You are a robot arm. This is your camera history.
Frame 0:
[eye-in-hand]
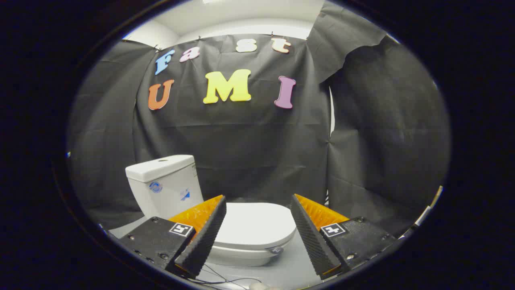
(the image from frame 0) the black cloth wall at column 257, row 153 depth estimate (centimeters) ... 106.9
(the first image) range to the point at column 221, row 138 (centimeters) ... 102.2
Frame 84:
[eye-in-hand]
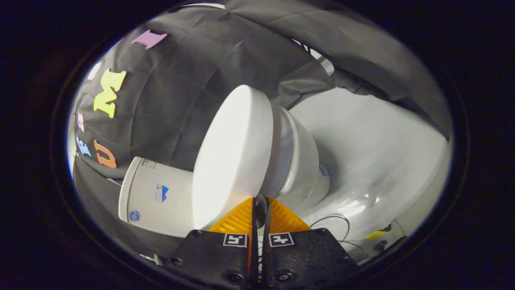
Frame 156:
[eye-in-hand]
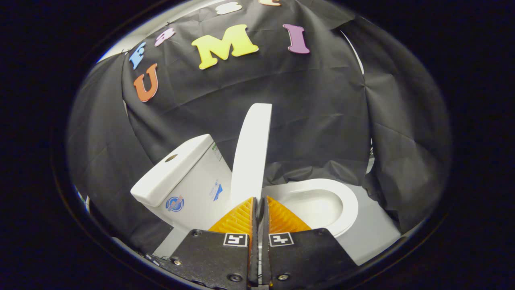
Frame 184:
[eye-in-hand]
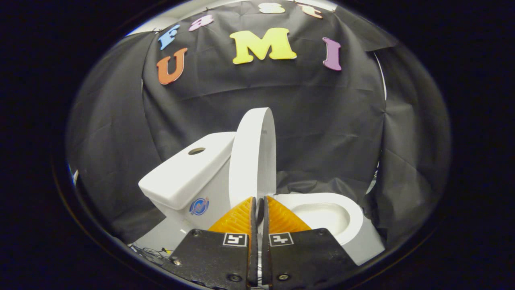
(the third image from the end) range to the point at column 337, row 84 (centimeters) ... 60.2
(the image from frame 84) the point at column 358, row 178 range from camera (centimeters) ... 36.2
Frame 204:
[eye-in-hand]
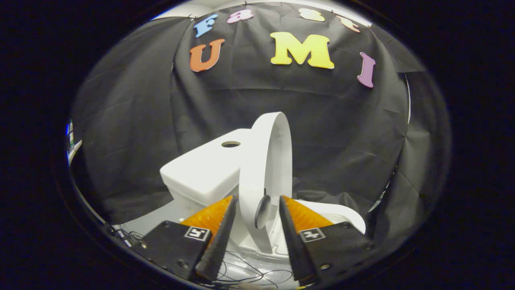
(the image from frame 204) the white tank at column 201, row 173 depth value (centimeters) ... 18.2
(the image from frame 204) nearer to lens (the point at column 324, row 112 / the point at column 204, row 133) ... point at column 324, row 112
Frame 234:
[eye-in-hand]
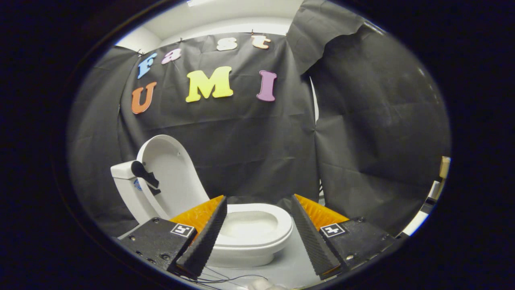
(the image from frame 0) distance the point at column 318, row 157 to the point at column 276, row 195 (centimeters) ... 53.9
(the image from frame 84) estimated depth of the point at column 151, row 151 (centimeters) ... 79.0
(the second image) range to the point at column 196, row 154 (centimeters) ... 105.3
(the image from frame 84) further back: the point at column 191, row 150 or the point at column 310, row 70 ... point at column 191, row 150
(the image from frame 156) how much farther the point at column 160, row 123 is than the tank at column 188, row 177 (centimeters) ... 54.8
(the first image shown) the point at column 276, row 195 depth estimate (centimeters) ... 111.6
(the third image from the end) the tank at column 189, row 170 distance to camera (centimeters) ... 20.9
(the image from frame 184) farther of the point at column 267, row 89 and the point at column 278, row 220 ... point at column 267, row 89
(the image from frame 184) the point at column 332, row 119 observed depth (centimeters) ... 81.4
